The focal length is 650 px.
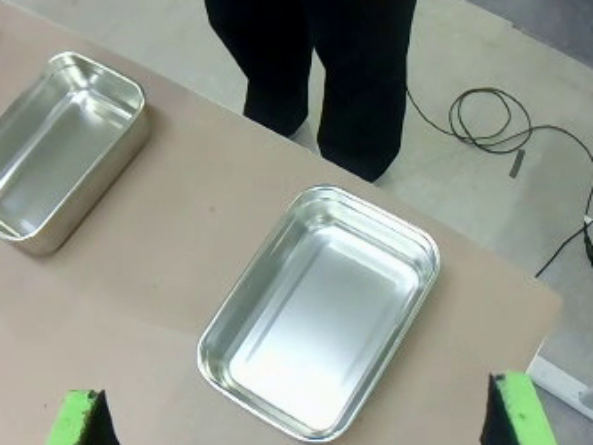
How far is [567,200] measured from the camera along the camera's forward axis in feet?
5.114

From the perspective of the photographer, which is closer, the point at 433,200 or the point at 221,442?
the point at 221,442

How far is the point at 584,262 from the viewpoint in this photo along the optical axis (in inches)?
58.42

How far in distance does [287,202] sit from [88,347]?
0.216 metres

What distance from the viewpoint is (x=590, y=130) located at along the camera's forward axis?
1645 millimetres

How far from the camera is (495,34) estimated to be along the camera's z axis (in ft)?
5.903

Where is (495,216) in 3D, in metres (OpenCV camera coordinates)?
(0.497, -0.019, 1.550)

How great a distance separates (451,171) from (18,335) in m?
1.281

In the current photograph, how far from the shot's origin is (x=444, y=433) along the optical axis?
478 millimetres

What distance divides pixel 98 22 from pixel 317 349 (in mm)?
1705

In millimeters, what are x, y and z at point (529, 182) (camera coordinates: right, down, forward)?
(603, -108, 1587)

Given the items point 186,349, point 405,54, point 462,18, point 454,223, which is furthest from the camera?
point 462,18

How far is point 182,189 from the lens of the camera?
0.581m

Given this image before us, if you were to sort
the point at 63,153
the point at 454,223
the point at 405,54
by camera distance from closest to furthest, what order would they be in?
the point at 63,153 < the point at 405,54 < the point at 454,223

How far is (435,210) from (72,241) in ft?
3.748

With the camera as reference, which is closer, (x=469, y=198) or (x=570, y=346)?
(x=570, y=346)

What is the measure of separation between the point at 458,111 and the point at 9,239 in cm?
139.4

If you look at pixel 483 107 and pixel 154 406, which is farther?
pixel 483 107

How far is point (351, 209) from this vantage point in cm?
51.0

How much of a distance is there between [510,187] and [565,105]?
13.13 inches

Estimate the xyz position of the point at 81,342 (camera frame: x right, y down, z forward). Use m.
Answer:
(-0.185, 0.102, 0.524)

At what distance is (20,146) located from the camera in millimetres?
601

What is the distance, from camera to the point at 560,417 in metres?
1.320
